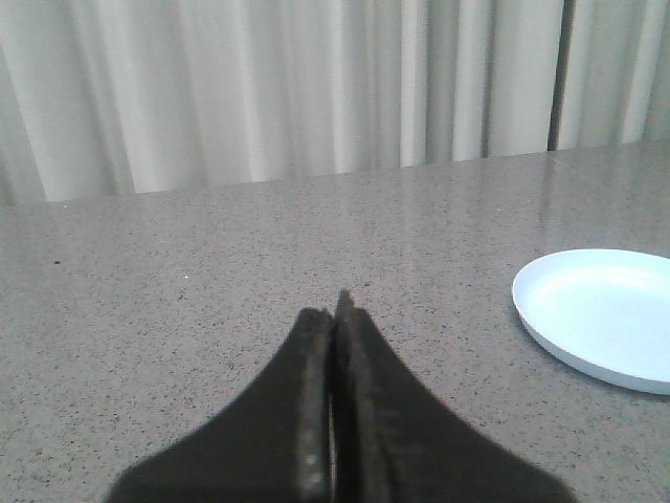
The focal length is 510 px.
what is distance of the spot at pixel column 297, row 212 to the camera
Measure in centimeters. 68.2 cm.
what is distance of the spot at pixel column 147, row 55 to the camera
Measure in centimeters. 70.5 cm.
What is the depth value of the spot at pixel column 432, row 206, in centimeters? 66.8 cm.
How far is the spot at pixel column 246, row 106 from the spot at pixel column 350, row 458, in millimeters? 715 mm.
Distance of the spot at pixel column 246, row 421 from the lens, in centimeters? 7.2 cm.
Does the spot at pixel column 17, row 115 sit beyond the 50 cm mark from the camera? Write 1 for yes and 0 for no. 1
